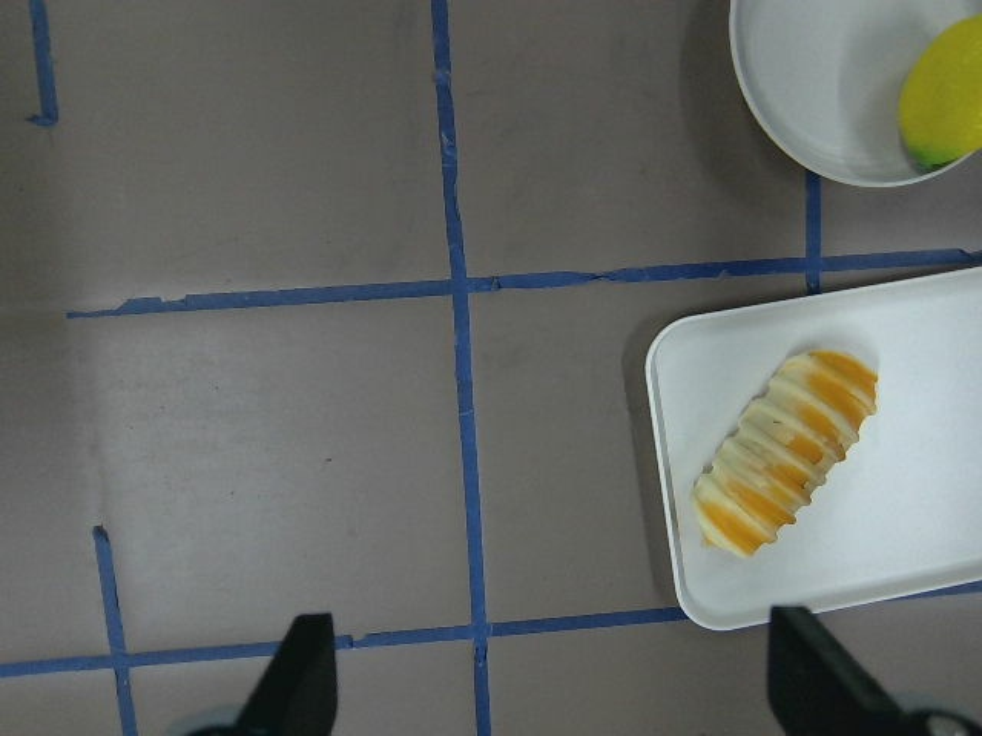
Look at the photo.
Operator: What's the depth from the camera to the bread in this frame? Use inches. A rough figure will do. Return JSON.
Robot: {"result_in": 17}
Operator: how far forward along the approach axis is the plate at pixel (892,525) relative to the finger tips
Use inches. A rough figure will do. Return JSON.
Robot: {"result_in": 13}
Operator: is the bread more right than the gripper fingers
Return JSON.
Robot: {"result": true}
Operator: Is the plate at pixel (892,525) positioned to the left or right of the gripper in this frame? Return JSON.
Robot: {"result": "right"}
